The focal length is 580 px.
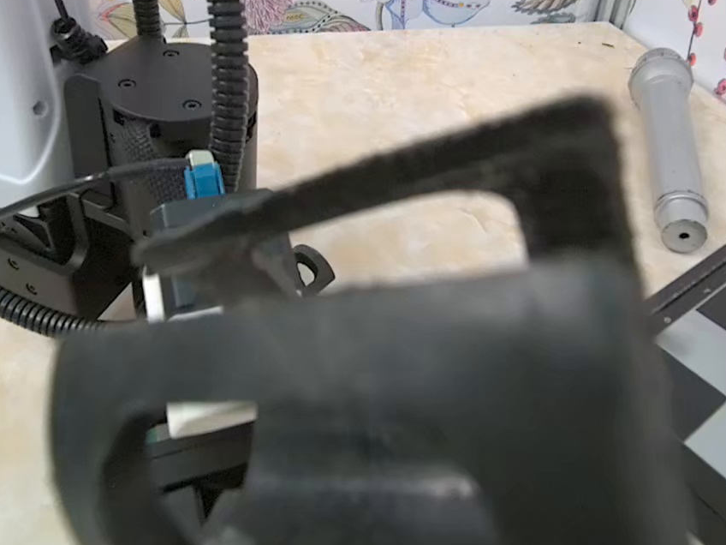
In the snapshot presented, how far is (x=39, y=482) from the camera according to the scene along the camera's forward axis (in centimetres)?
25.4

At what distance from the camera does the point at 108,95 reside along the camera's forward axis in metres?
0.19

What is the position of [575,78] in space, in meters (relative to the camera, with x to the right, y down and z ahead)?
(0.203, -0.177, 0.553)

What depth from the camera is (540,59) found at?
58.0 centimetres

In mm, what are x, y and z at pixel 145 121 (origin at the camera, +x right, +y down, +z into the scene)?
(-74, -48, 186)

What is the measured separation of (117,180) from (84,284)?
0.195 ft

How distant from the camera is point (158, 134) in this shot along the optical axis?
18.7cm

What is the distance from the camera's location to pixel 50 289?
234mm

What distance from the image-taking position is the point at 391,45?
590 mm

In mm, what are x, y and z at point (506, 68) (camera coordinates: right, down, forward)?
(140, -191, 565)

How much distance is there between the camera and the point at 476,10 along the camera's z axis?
0.68 metres

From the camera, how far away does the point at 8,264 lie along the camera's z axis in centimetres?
23.0

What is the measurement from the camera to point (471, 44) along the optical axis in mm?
600
